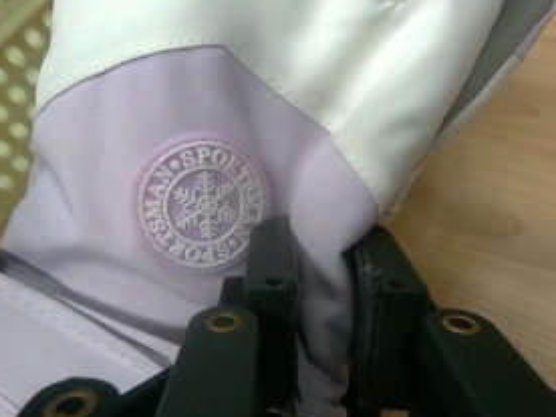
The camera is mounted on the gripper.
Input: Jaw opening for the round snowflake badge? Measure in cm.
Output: 2.3
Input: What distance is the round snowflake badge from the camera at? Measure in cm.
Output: 8.7
